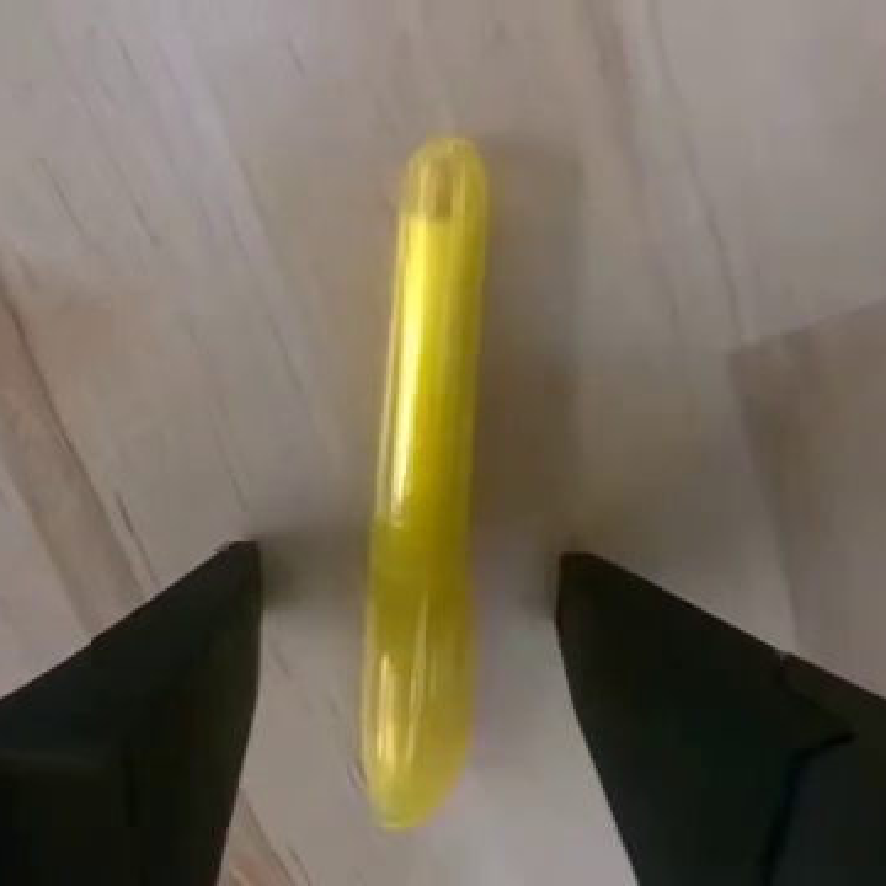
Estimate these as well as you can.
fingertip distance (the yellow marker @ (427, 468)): 0.023 m
